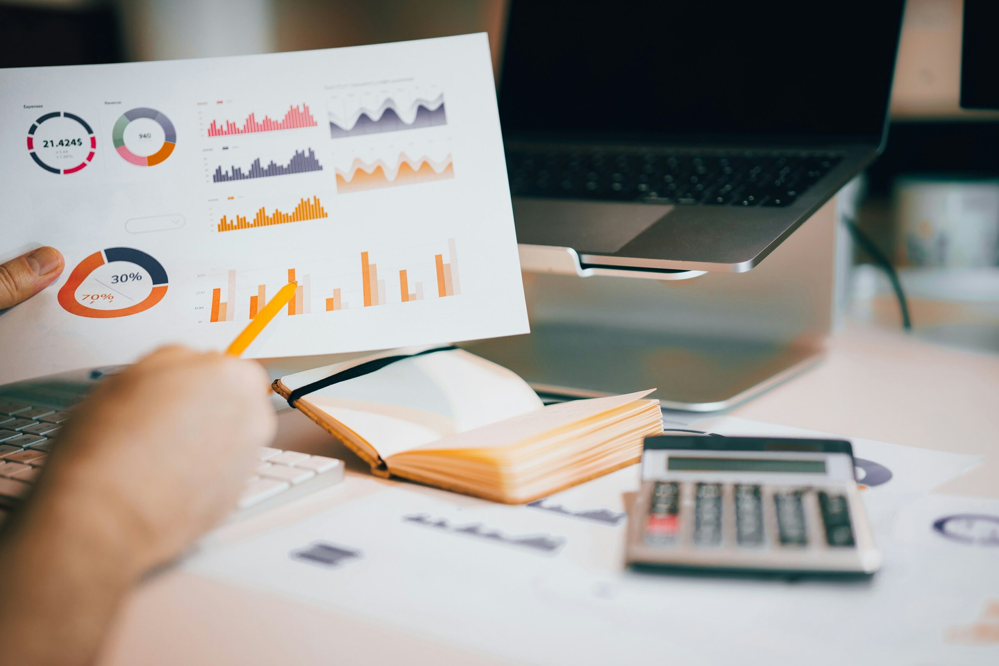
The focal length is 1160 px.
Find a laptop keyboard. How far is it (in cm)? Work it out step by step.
Location: (668, 178)
Edges: (509, 175), (824, 175)
Span in pixels = 824 - 509 = 315 px
Real span ~ 23.9 cm
Depth = focal length * real span / span in pixels = 1160 * 23.9 / 315 = 88.0 cm
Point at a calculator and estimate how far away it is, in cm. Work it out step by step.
Location: (749, 507)
Edges: (635, 499), (865, 515)
Span in pixels = sqrt((865 - 635)**2 + (515 - 499)**2) = 231 px
Real span ~ 10.9 cm
Depth = focal length * real span / span in pixels = 1160 * 10.9 / 231 = 54.7 cm
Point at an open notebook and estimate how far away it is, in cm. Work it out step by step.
Location: (468, 422)
Edges: (274, 387), (639, 449)
Span in pixels = sqrt((639 - 274)**2 + (449 - 387)**2) = 370 px
Real span ~ 21.2 cm
Depth = focal length * real span / span in pixels = 1160 * 21.2 / 370 = 66.5 cm
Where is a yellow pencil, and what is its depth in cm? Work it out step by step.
Location: (262, 319)
Edges: (230, 355), (296, 282)
Span in pixels = sqrt((296 - 230)**2 + (355 - 282)**2) = 98 px
Real span ~ 5.4 cm
Depth = focal length * real span / span in pixels = 1160 * 5.4 / 98 = 63.9 cm
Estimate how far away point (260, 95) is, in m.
0.72
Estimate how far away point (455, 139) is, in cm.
72.8
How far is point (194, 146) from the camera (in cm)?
70.8
